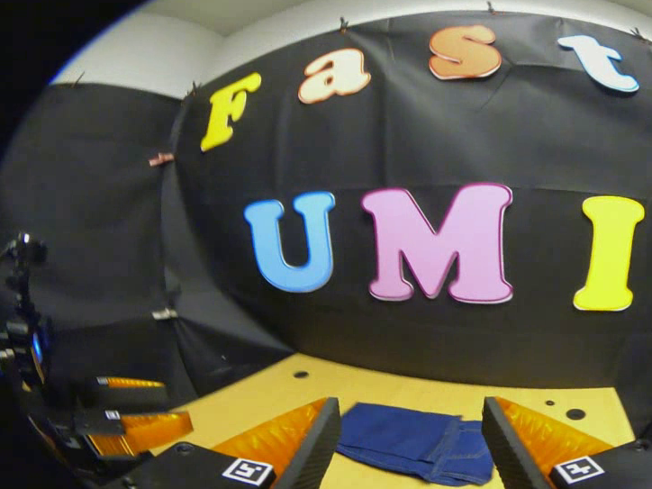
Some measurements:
Along the viewing direction, how far away is point (375, 90)?
[A] 111 cm
[B] 70 cm
B
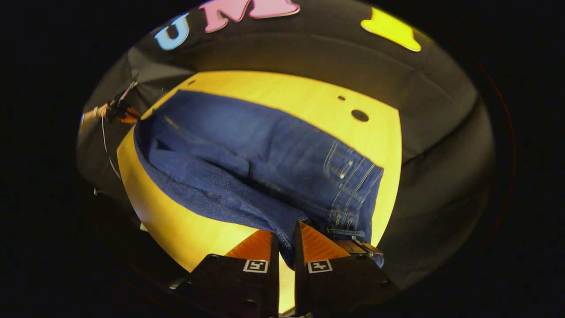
Along the viewing direction, how far away is point (370, 190)?
[A] 23 cm
[B] 12 cm
A
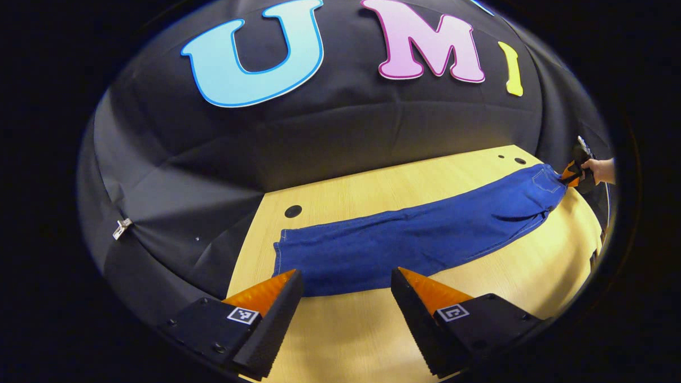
Along the viewing direction, how far away is point (234, 205)?
[A] 58 cm
[B] 32 cm
[C] 106 cm
[D] 17 cm
A
